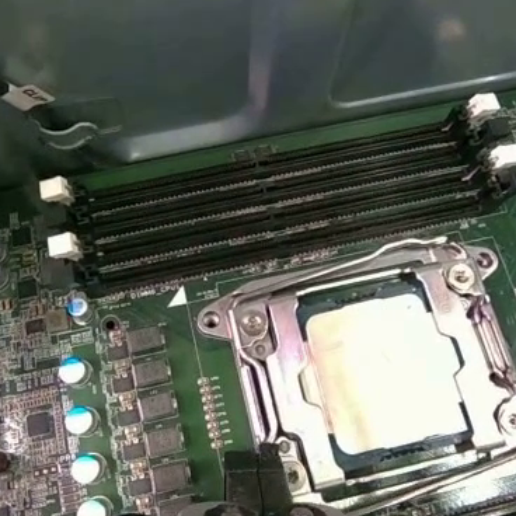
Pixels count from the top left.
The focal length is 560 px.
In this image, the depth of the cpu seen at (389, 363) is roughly 7 inches.
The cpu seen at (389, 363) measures 2 inches across.
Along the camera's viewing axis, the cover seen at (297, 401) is 7 inches out.
